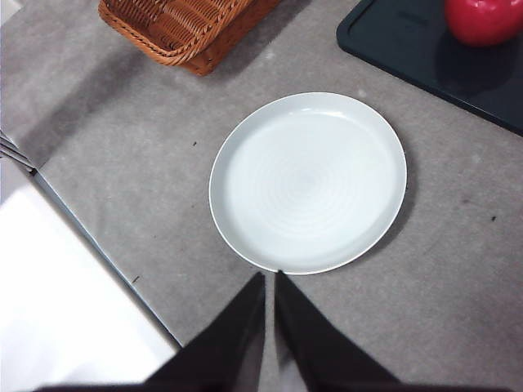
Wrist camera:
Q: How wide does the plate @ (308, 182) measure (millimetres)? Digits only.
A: 184
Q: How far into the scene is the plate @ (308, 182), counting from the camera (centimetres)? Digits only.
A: 35.5
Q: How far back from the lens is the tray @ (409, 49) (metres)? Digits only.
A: 0.379
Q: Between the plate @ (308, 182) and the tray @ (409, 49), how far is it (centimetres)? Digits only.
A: 17.4
